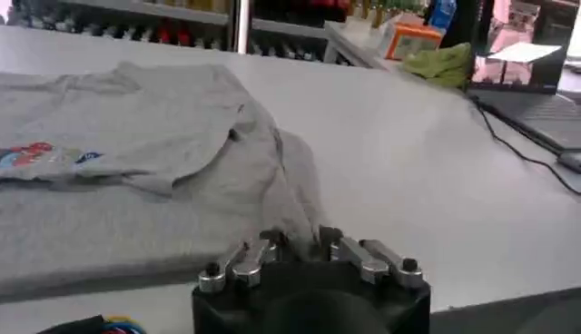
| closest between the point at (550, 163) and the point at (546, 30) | point at (550, 163) |
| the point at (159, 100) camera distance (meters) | 0.407 |
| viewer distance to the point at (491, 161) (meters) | 0.459 |
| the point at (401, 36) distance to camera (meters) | 0.844 |
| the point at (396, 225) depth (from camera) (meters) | 0.302 |
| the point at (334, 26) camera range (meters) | 1.153 |
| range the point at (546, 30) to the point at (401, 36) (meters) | 0.351 |
